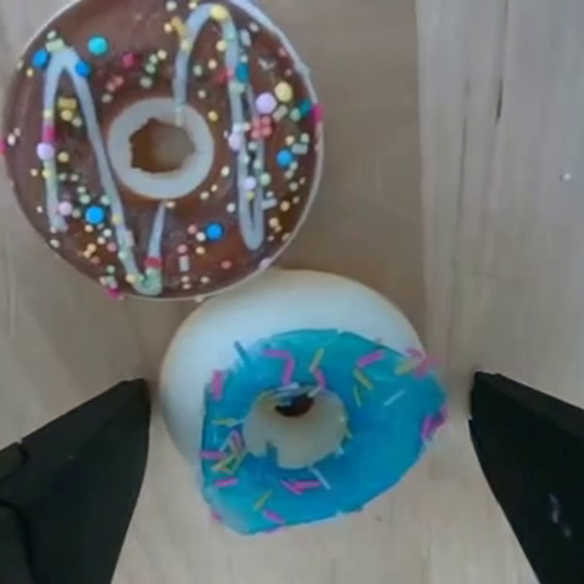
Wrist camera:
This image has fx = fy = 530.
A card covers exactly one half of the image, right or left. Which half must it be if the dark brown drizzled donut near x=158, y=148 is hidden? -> left
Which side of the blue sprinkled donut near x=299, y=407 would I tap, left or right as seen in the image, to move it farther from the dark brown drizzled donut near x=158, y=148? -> left
